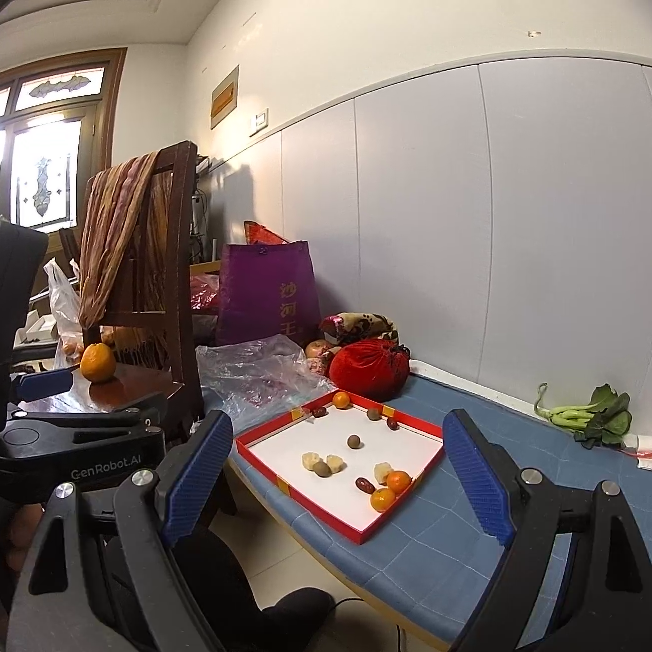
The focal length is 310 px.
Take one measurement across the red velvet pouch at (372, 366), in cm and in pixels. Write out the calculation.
Actual span ≈ 16.7 cm
Edges: (336, 354), (406, 379)
Apparent span = √((406 - 336)² + (379 - 354)²) = 74 px
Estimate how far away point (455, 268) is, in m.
0.652
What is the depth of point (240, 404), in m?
0.589
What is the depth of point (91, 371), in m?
0.498
